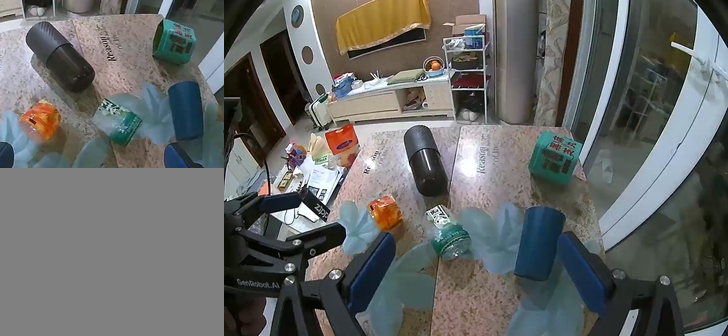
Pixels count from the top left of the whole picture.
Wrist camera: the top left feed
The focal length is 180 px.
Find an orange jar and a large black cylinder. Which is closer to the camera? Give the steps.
Orange jar: pixel (40, 122), depth ~ 28.1 cm
Large black cylinder: pixel (60, 56), depth ~ 34.8 cm
Compare the depths: 28.1 < 34.8
Answer: orange jar
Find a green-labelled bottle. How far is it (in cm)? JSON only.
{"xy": [117, 122], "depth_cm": 29.6}
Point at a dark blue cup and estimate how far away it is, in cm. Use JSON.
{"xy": [185, 109], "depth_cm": 32.8}
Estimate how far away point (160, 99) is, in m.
0.397
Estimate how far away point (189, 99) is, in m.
0.330
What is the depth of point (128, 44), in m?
0.475
